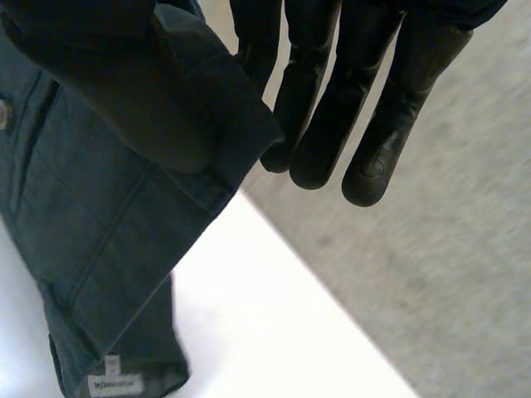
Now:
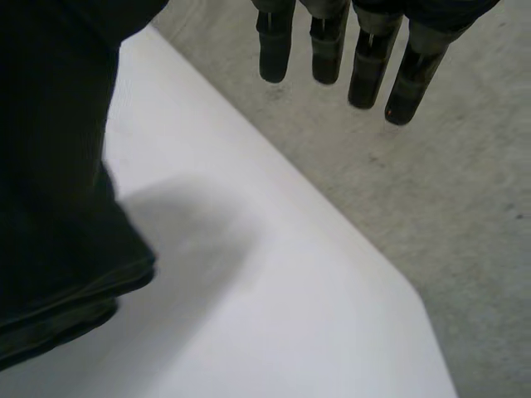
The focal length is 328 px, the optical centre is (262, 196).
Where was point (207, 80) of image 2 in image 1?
[272, 226]
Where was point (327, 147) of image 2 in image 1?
[364, 289]
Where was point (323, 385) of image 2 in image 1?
out of view
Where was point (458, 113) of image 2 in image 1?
[477, 277]
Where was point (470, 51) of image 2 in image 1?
[484, 230]
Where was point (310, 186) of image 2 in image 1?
[349, 320]
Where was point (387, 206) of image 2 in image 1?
[418, 347]
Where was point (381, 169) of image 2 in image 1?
[411, 314]
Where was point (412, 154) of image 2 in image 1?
[438, 306]
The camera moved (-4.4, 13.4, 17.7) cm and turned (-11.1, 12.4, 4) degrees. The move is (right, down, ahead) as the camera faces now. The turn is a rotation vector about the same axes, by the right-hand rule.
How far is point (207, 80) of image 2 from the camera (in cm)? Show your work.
Match in image 1: (272, 226)
Lens distortion: small
Corrected for the turn = (272, 226) rotated by (11.1, -12.4, -4) degrees = (200, 164)
Shift in y = 164 - 80 = 84 px
Pixels from centre = 164 - 196 = -32 px
Depth = (focal length * move down - pixels from centre * move ahead) / shift = (328 * 13.4 - (-32) * 17.7) / 84 = (4395.2 - (-566.4)) / 84 = 4961.6 / 84 = 59.1 cm
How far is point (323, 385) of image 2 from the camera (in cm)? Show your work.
Match in image 1: out of view, so can't triangulate
Depth by eye ≈ 21.7 cm
